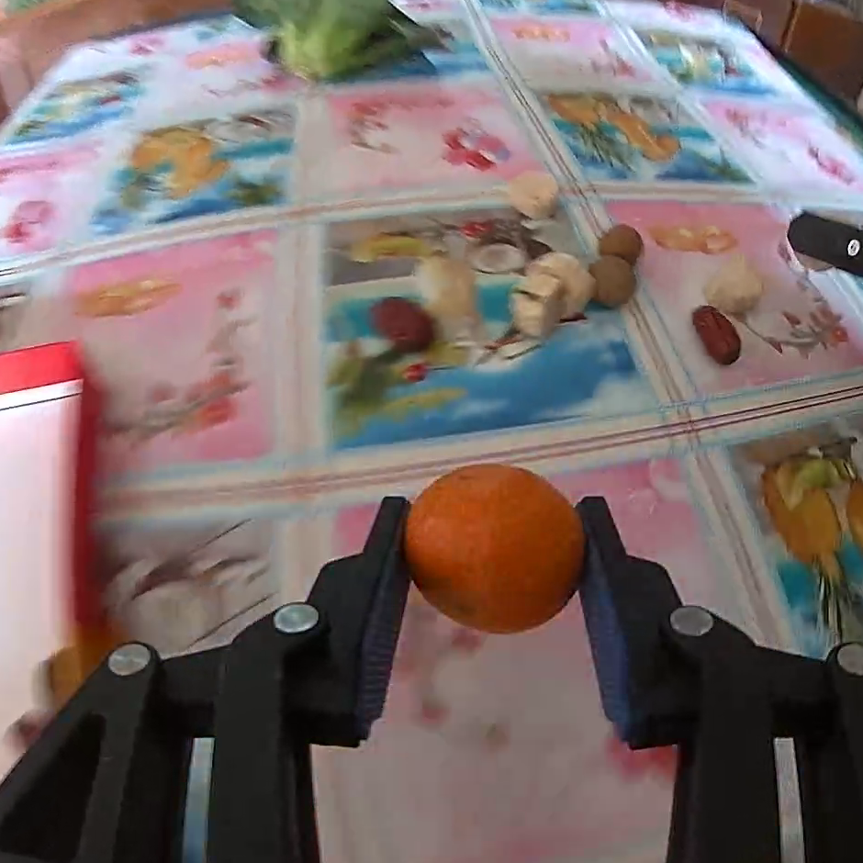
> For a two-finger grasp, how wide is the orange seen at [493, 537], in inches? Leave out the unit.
1.3
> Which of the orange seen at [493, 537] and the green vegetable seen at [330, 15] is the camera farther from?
green vegetable
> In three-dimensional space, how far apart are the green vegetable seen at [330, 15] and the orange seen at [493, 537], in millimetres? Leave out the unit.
380
